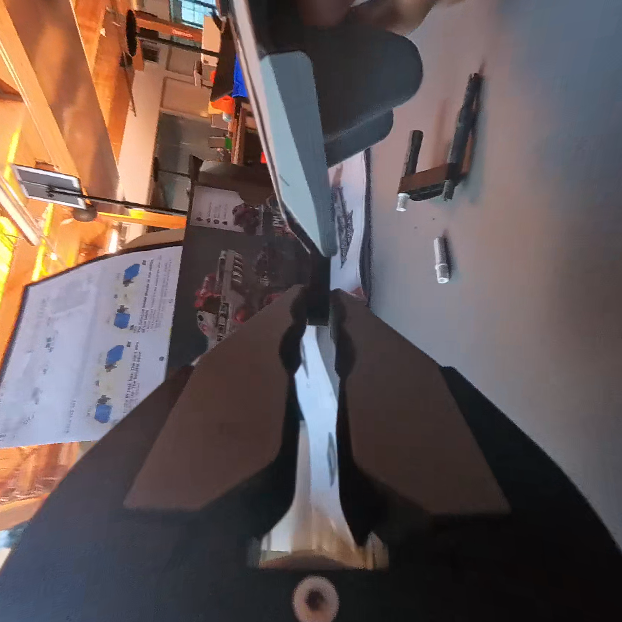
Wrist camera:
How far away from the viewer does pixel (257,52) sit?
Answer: Roughly 12.0 cm
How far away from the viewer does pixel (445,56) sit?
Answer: Roughly 20.8 cm
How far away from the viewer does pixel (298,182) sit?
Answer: Roughly 13.6 cm
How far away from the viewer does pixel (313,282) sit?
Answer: Roughly 14.3 cm
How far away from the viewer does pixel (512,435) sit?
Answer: Roughly 7.5 cm
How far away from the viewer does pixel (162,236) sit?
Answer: Roughly 62.2 cm
